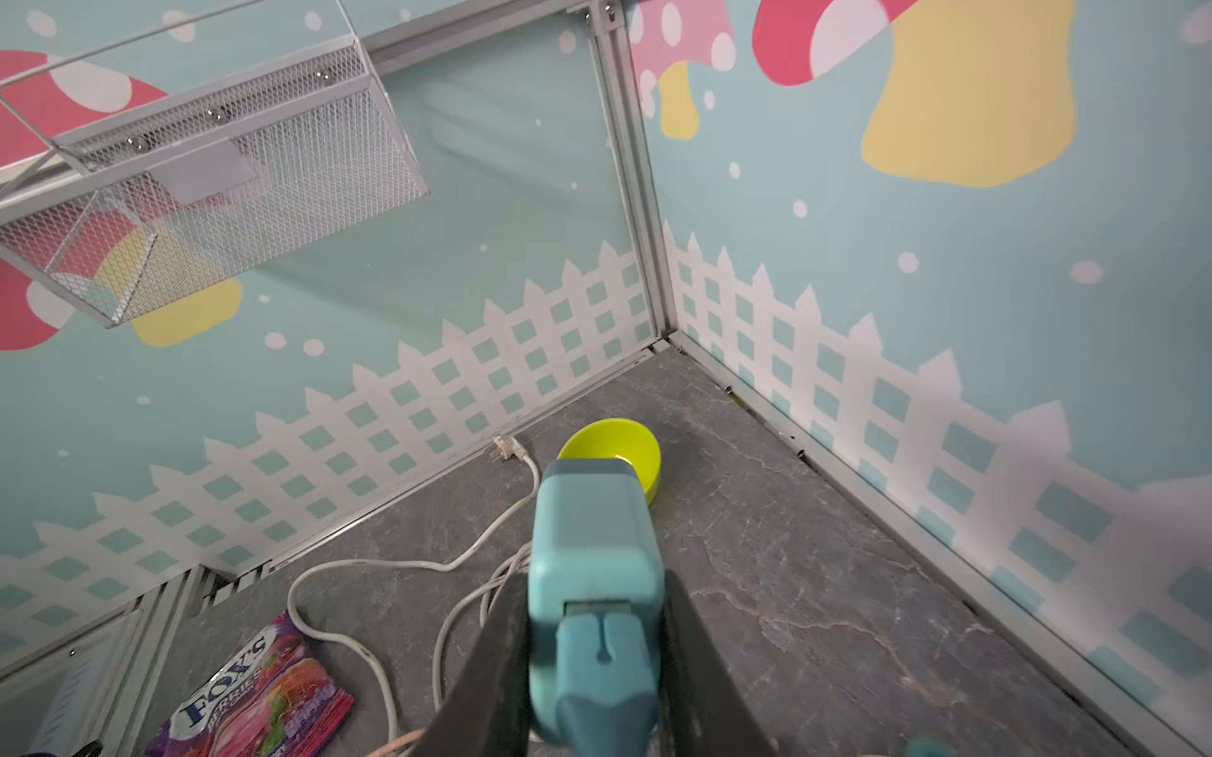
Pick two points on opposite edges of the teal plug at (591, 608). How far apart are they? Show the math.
Actual size ≈ 2.5 cm
Endpoints: (528, 608), (661, 608)
Size in pixels = 661 − 528 = 133 px
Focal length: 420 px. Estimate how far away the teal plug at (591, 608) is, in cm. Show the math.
Depth = focal length × actual size / size in pixels = 420 × 2.5 / 133 = 7.9 cm
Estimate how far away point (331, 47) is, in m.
0.366
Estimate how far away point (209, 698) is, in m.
0.402
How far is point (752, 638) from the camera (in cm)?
34.2
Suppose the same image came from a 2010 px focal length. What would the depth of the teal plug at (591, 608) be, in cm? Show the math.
Depth = focal length × actual size / size in pixels = 2010 × 2.5 / 133 = 37.8 cm
